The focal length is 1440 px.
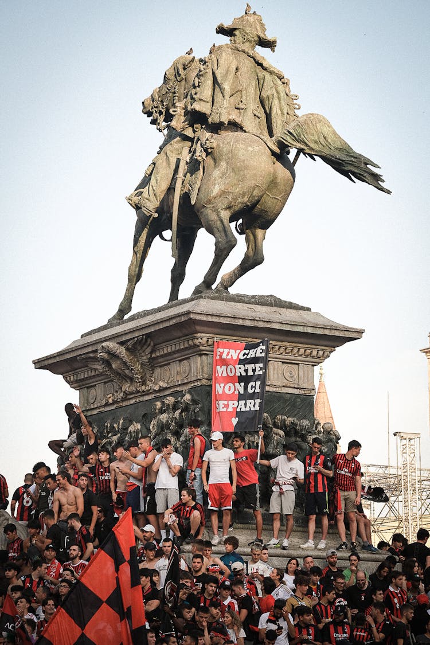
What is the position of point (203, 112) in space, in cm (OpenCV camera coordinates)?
(-18, -336, 2298)

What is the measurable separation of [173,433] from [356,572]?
3.98m

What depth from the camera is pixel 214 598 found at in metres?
16.8

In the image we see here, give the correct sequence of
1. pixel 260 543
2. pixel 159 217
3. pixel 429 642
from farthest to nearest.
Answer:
pixel 159 217
pixel 260 543
pixel 429 642

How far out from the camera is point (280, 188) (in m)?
22.9

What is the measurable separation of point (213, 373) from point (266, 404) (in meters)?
1.18

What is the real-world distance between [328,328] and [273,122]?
344cm

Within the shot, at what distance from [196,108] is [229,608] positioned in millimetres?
9159

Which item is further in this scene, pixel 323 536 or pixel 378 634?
pixel 323 536

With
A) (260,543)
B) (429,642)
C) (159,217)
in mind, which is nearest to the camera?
(429,642)

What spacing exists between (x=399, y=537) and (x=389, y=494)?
134 ft

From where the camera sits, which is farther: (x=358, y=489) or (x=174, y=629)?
(x=358, y=489)

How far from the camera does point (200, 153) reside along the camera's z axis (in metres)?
22.7

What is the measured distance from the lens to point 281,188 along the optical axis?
22922mm

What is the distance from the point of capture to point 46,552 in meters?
18.1

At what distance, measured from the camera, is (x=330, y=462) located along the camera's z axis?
21.0m

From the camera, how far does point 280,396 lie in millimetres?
21984

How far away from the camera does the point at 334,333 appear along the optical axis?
73.3 feet

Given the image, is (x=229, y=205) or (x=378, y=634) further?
(x=229, y=205)

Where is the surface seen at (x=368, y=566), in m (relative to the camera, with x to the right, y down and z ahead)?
(2.19, 3.47, 20.50)

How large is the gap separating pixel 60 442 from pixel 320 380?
159ft

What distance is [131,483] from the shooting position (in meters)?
20.9

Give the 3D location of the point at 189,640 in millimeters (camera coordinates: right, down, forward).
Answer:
(-274, 3414, 15492)
